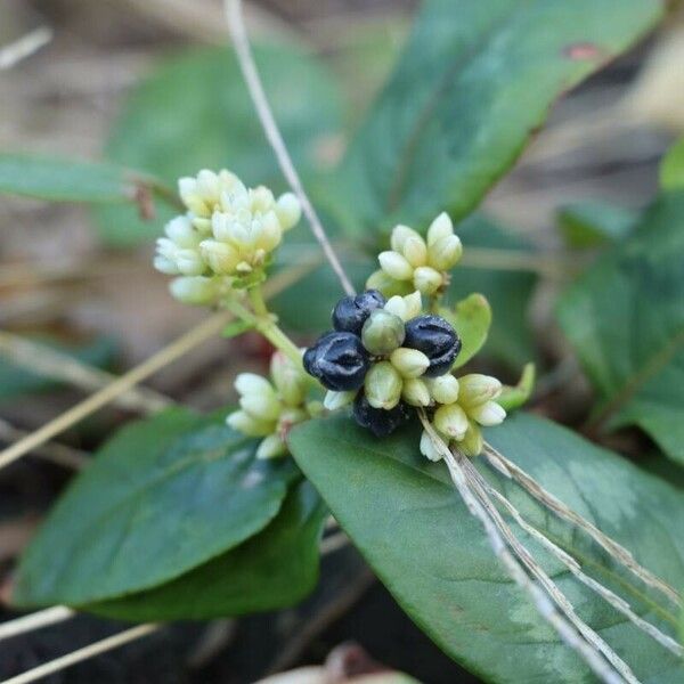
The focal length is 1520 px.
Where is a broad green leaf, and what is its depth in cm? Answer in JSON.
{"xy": [151, 510], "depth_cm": 10.3}
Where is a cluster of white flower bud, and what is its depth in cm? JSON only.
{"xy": [221, 234], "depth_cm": 9.3}
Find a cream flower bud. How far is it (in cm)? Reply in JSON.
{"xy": [383, 385], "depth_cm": 8.7}
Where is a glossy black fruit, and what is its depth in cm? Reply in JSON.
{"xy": [338, 361], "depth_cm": 8.6}
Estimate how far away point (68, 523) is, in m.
0.109
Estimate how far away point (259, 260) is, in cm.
9.3
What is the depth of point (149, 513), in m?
0.103
